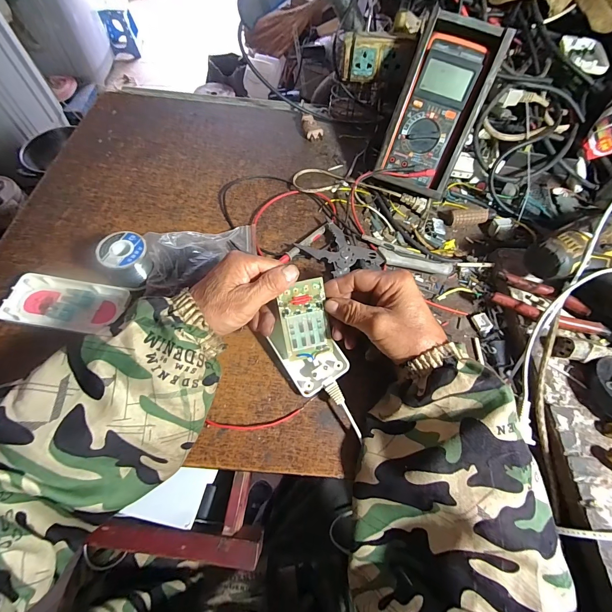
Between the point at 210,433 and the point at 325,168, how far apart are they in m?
0.427

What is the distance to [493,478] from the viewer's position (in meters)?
0.248

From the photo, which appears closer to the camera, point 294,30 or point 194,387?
point 194,387

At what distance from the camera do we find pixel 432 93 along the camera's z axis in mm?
435

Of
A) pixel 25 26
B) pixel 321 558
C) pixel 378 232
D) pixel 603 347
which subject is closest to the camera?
pixel 603 347

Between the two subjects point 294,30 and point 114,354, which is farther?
point 294,30

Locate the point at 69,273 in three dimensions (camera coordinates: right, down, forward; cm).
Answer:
(-29.5, -4.0, 39.7)

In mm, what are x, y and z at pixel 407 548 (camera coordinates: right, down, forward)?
(93, 222, 290)

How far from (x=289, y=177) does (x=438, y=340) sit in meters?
0.354

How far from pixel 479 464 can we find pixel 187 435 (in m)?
0.245

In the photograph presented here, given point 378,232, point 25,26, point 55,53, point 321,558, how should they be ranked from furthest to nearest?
point 55,53
point 25,26
point 321,558
point 378,232

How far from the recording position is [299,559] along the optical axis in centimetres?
50.0

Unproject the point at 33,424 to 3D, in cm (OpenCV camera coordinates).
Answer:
(-20.6, 9.0, 24.0)

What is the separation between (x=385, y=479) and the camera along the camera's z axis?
28.2 cm

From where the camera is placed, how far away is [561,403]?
0.331m

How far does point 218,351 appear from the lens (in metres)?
0.301

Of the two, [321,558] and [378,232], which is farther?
[321,558]

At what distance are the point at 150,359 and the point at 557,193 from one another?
635 millimetres

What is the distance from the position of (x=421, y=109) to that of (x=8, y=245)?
574mm

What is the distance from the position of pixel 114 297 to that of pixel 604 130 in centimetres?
68.9

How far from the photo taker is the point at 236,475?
0.377m

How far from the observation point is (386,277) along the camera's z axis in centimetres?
30.5

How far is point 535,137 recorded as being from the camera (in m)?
0.467
